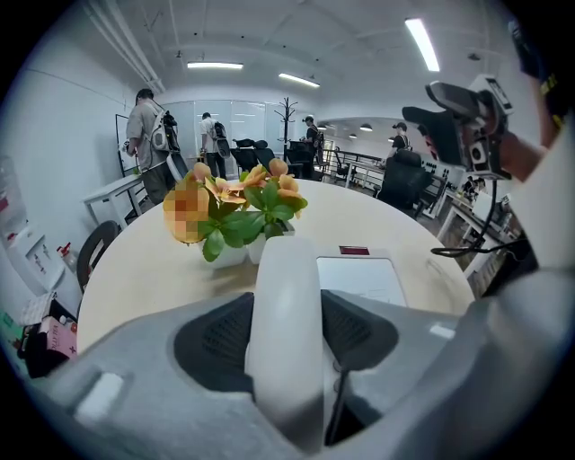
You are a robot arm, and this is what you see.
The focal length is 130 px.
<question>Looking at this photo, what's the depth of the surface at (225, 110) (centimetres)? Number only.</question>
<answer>302.4</answer>
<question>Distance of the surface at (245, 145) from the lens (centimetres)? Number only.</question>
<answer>179.2</answer>
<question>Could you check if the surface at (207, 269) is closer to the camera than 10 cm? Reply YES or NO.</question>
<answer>NO</answer>
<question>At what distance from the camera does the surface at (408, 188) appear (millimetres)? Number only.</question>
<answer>1248</answer>
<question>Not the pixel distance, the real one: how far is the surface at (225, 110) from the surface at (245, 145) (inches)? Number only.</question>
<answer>108.5</answer>
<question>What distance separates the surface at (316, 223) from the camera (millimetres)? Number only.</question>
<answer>376</answer>
